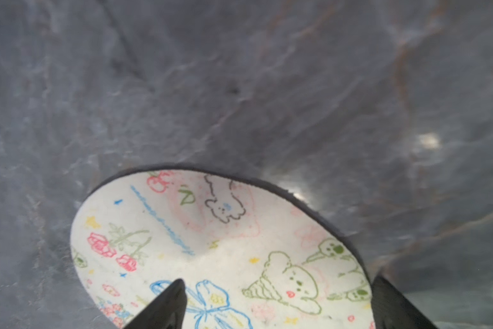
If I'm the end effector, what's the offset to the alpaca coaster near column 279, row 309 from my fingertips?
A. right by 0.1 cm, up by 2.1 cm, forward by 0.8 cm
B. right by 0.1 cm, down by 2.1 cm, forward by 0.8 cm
B
